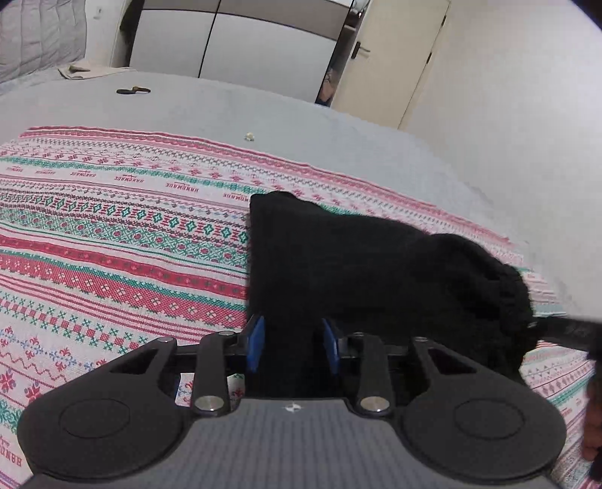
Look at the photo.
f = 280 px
The range from the camera to the spot at x=118, y=161 is 0.289 m.
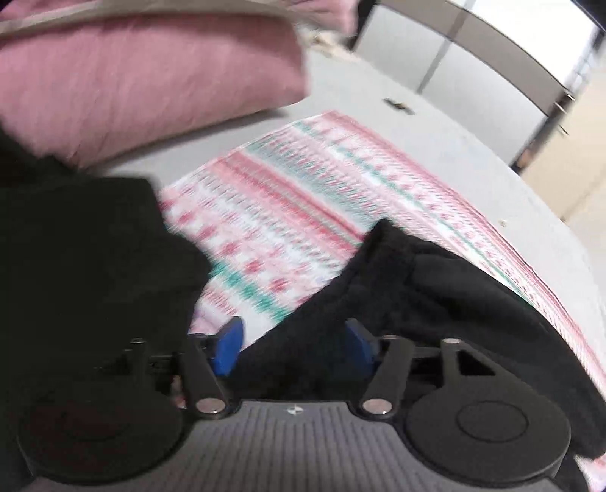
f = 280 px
The range from the camera to the spot at x=328, y=77 is 0.710 m.
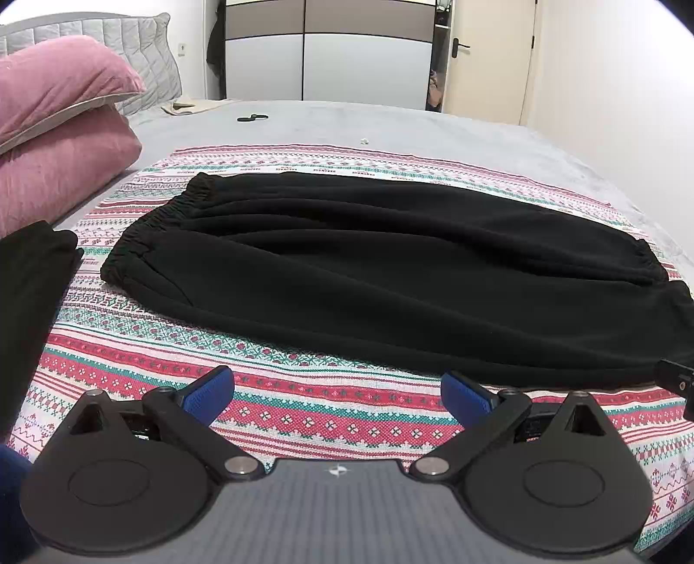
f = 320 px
The range from the camera to the spot at x=260, y=102 is 1.300 m.
